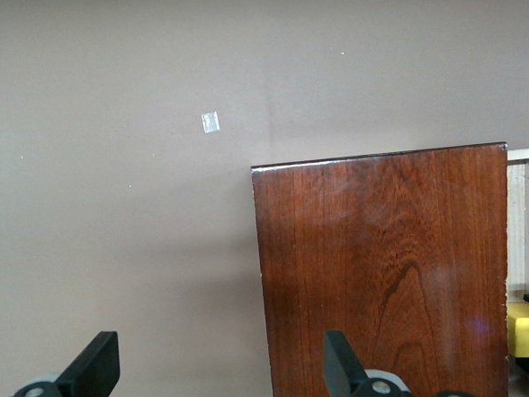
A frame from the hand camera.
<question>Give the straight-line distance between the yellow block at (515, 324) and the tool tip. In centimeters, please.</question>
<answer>43.1 centimeters</answer>
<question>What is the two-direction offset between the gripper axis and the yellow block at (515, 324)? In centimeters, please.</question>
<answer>right 33.9 centimeters; down 9.6 centimeters</answer>
